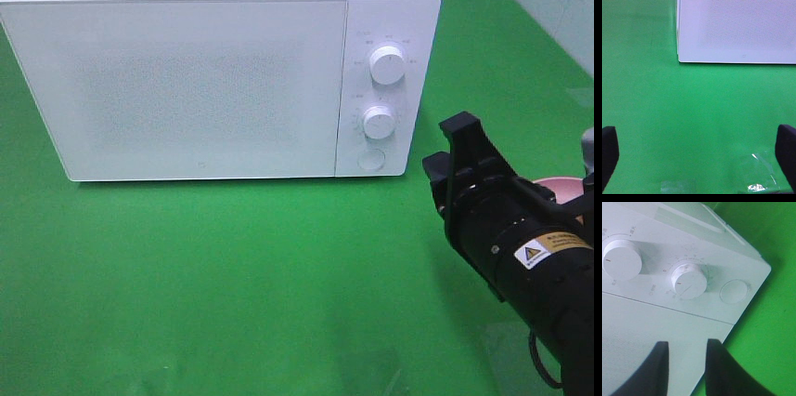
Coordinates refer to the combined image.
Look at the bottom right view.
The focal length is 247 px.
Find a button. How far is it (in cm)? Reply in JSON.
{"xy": [733, 292], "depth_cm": 29.3}
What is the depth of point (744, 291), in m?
0.295
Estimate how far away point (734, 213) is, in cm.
45.7
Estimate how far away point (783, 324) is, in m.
0.272
